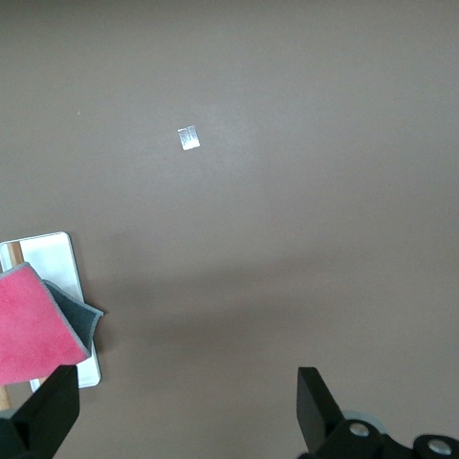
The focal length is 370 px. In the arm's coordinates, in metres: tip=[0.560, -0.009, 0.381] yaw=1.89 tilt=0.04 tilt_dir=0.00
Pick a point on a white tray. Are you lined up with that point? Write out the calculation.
White tray: pixel (48, 252)
Spot straight below the gripper: (210, 242)
Error right in the image ≈ -0.240 m
Error up in the image ≈ -0.011 m
Image right, in the arm's axes = (cos(yaw), sin(yaw)) = (cos(1.89), sin(1.89)) = (-0.314, 0.949)
Image up, in the arm's axes = (-sin(yaw), cos(yaw)) = (-0.949, -0.314)
Move = error right · image right + error up · image up = -0.240 · (-0.314, 0.949) + (-0.011) · (-0.949, -0.314) = (0.086, -0.224) m
Goal = tip + move = (0.560, -0.009) + (0.086, -0.224) = (0.646, -0.233) m
Length of the move = √(0.086² + (-0.224)²) = 0.240 m
Lined up (within 0.02 m)? 0.240 ≥ 0.02, so no
